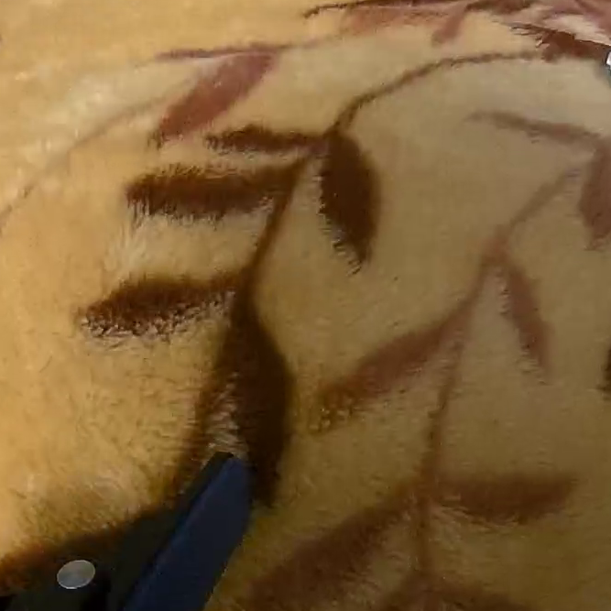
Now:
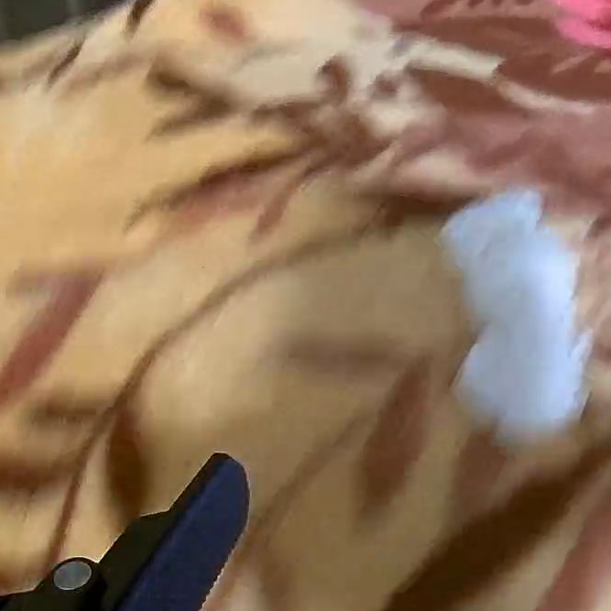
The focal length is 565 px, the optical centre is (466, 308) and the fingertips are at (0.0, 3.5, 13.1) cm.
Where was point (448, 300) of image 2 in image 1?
out of view
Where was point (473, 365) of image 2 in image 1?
out of view
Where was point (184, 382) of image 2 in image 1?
[400, 128]
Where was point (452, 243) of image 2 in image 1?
out of view
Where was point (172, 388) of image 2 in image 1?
[389, 131]
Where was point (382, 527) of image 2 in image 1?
out of view
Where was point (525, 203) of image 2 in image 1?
out of view
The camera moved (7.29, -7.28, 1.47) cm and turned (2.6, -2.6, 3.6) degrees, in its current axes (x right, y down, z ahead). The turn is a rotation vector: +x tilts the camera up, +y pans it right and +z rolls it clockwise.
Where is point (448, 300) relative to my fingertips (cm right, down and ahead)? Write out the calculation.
Match in image 1: out of view, so can't triangulate
Estimated depth ≈ 20.0 cm
Right of the camera = (x − centre x) × depth ÷ focal length = (448 − 466) × 20.0 ÷ 565 = -0.6 cm
Down from the camera = (y − centre y) × depth ÷ focal length = (300 − 308) × 20.0 ÷ 565 = -0.3 cm
From the fingertips = (right, down, depth) − fingertips = (-0.6, -0.3, 20.0) − (0.0, 3.5, 13.1) = (-0.6, -3.8, 6.9) cm
Between the fingers? no
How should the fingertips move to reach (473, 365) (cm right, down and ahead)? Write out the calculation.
Match in image 1: out of view, so can't triangulate
Estimated depth ≈ 16.6 cm
Right of the camera = (x − centre x) × depth ÷ focal length = (473 − 466) × 16.6 ÷ 565 = 0.2 cm
Down from the camera = (y − centre y) × depth ÷ focal length = (365 − 308) × 16.6 ÷ 565 = 1.7 cm
From the fingertips = (right, down, depth) − fingertips = (0.2, 1.7, 16.6) − (0.0, 3.5, 13.1) = (0.2, -1.8, 3.5) cm
Between the fingers? no
